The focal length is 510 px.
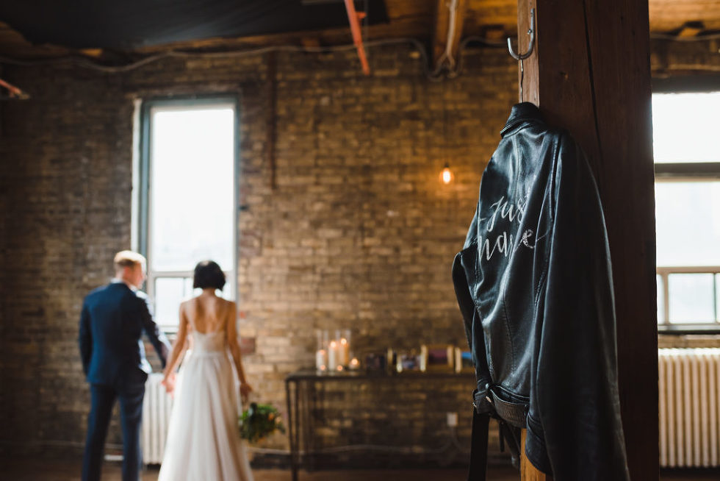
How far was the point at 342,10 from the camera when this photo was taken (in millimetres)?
4086

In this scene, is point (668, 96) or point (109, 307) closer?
point (109, 307)

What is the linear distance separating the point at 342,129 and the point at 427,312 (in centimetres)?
194

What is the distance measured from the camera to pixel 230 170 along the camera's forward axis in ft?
16.9

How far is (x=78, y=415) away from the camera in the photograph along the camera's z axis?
199 inches

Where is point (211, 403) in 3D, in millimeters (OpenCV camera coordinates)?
(-1116, 1221, 3824)

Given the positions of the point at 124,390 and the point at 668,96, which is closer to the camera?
the point at 124,390

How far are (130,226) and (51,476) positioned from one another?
235 cm

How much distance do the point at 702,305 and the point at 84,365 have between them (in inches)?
214

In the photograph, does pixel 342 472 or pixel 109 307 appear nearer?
pixel 109 307

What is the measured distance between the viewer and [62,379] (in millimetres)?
5105

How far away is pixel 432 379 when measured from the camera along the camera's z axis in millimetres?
4664

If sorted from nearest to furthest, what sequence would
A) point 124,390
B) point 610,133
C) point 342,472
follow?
point 610,133 < point 124,390 < point 342,472

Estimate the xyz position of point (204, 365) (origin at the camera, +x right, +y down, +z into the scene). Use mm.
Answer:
(-1178, 950, 3863)

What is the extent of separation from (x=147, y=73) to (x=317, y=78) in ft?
5.79

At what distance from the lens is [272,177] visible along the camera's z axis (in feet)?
16.2

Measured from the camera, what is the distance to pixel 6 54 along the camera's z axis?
5211 millimetres

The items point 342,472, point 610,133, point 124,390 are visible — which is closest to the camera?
point 610,133

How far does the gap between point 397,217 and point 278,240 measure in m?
1.17

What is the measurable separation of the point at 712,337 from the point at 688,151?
5.71 ft

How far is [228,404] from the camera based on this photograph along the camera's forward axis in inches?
153

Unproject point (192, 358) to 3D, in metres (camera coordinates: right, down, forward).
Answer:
(-1.29, 0.90, 3.91)

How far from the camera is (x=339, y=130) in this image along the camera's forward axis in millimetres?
4941
